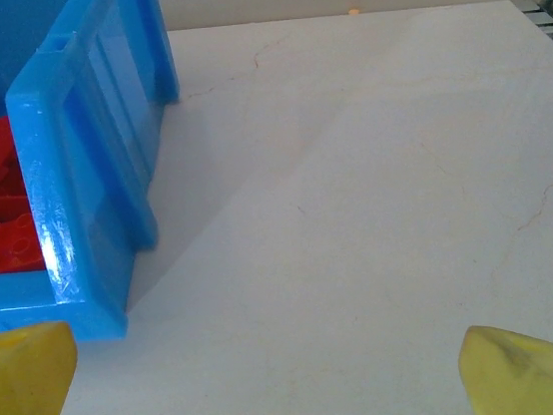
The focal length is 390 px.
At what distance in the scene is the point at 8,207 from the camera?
0.20m

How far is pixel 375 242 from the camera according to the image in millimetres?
203

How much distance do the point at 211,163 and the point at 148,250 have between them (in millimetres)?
72

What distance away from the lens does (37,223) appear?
11.9 cm

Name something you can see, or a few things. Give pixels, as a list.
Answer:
- tray wall (77,164)

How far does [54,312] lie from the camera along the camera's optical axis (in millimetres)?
132

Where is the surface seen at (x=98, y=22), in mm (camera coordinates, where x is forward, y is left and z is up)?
(152, 71, 74)

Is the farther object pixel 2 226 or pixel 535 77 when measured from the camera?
pixel 535 77

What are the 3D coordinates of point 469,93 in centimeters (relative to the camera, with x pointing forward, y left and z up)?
(28.3, -13.9, 8.2)

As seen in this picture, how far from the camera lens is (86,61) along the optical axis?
138 millimetres

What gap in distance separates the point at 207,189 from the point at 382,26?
0.792ft

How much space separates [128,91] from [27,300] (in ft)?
0.38

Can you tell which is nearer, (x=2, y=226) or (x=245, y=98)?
(x=2, y=226)

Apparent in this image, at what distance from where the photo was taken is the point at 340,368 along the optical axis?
16.3cm

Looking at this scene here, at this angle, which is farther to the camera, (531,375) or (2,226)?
(2,226)

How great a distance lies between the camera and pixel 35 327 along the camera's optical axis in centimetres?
8.5

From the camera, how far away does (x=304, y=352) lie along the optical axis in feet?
0.55

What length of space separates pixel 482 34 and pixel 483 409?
13.42 inches
